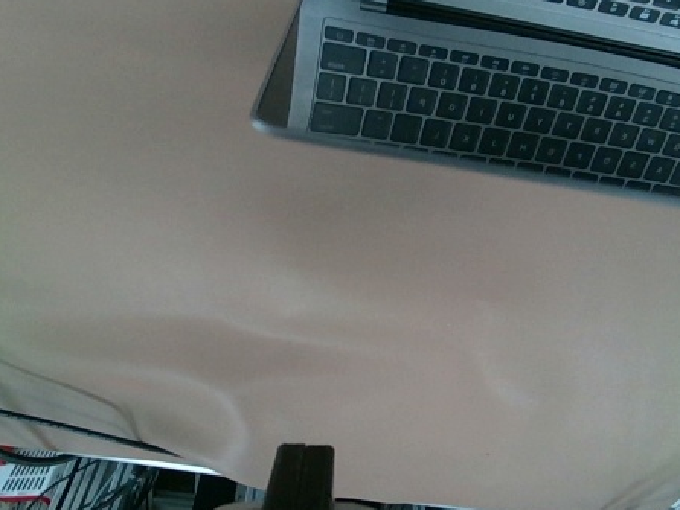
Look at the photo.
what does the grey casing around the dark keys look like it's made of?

metal, probably aluminium

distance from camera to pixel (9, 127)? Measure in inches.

15.7 inches

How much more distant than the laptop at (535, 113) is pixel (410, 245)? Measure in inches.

3.7 inches

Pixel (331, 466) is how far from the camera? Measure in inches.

5.8 inches

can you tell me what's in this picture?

a grey laptop sits partly in view on a wide pinkish-beige surface, with dark cables and some clutter showing past the edge at the lower left.

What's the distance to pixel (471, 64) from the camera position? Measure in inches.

13.6 inches

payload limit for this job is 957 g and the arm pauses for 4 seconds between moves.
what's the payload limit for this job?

957 g

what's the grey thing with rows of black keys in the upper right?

it's a laptop, with its keyboard showing.

